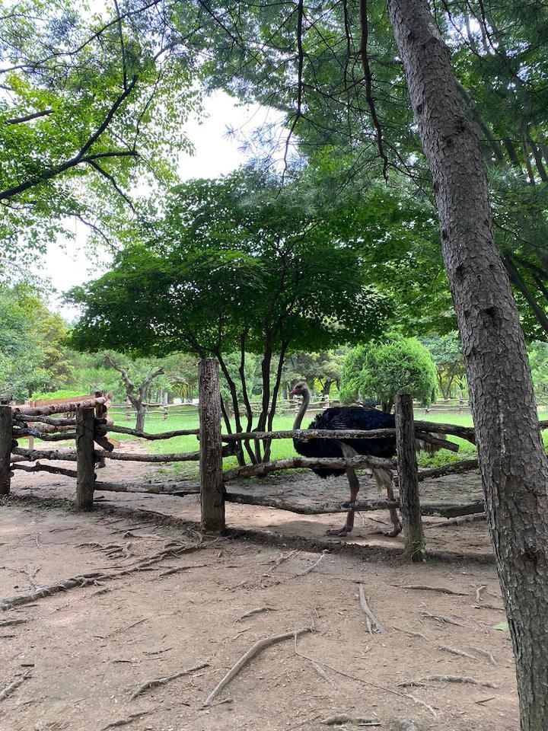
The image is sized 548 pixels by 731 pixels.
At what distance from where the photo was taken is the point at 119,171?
1235 centimetres

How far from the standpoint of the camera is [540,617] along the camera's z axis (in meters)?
1.45

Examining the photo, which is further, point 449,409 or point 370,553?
point 449,409

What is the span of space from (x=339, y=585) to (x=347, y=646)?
2.83 ft

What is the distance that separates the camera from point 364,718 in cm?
194

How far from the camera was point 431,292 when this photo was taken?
346 inches

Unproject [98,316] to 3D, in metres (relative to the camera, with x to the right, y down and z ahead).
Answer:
(-2.70, -0.76, 7.62)

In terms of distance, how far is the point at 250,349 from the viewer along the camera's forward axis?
32.6ft

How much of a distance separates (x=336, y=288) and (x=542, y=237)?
302 centimetres

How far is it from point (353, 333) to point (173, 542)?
16.7 ft

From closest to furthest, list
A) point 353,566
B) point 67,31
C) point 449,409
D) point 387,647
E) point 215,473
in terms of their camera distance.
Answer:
point 387,647 < point 353,566 < point 215,473 < point 67,31 < point 449,409

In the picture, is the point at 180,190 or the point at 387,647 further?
the point at 180,190

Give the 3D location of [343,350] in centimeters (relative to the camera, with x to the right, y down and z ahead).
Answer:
(463, -99, 3294)

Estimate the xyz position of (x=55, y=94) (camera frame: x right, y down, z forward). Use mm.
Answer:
(-3768, -4688, 8555)

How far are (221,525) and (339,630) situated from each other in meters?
2.14

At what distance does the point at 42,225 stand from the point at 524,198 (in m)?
9.99

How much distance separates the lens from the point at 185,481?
809 cm

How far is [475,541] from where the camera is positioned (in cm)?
441

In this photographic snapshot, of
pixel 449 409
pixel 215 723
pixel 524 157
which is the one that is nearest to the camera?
pixel 215 723

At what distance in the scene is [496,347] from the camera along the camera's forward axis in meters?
1.57

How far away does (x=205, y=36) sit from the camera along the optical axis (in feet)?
13.2

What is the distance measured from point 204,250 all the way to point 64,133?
504 cm

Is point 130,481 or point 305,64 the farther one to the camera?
point 130,481
